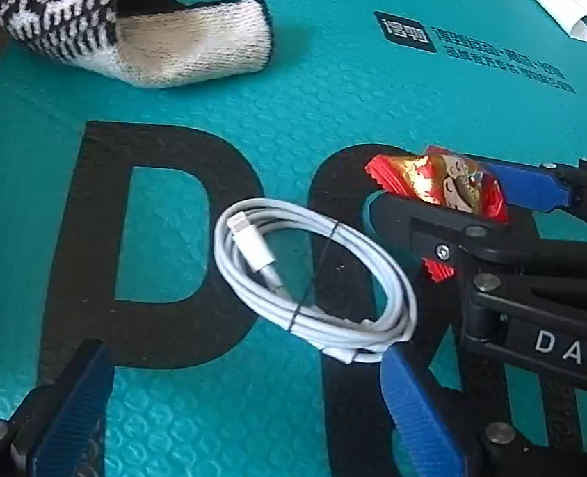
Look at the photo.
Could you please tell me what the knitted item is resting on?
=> The knitted item is resting on the teal mat.
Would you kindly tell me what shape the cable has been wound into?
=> The cable is wound into an oval loop.
So how far away from us is the spot at pixel (x=142, y=324) in this picture? (in inches)
=> 5.4 in
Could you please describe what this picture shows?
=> A coiled white cable lies on a teal mat with large black lettering, with a shiny red and gold wrapper, a black-and-white knitted item and parts of black and blue grippers around it.
does the spot at pixel (x=104, y=203) exceed 13 in in distance from the camera
True or false?
=> false
